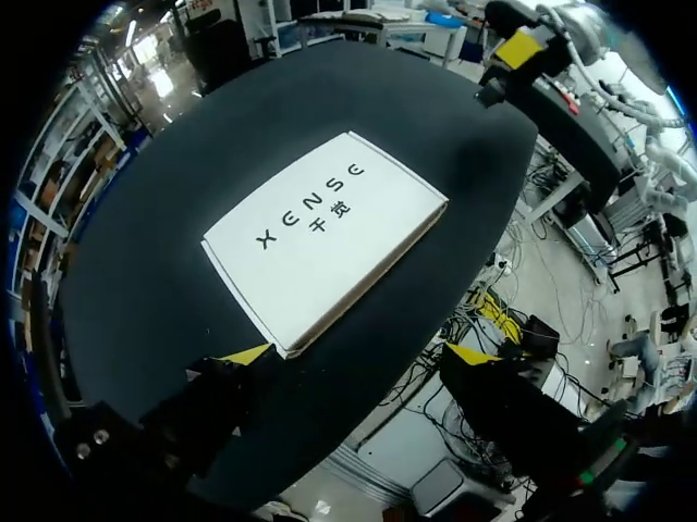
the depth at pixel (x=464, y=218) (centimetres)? 24 cm
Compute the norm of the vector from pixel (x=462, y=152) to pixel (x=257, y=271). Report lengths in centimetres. 31 cm
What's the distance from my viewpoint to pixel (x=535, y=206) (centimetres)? 116 cm
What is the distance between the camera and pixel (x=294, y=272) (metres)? 0.17 m
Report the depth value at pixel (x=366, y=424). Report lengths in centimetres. 79 cm
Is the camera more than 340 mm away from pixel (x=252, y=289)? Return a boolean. False
